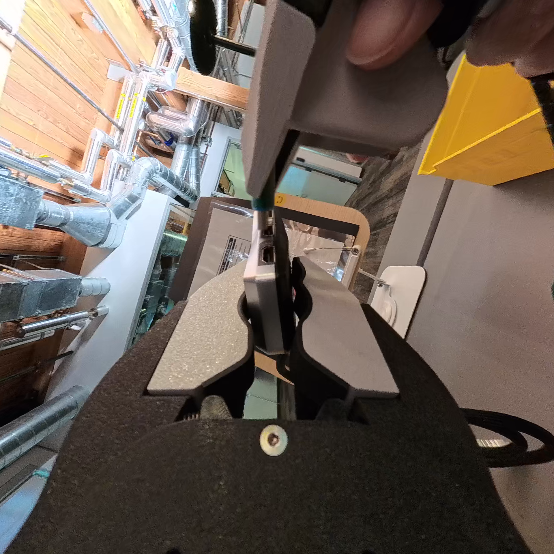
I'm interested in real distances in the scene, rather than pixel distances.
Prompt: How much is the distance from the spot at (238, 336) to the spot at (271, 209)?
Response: 6.4 cm.

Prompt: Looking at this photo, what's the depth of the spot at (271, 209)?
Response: 11.3 cm.

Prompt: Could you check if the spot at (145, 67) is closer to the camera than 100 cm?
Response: No.

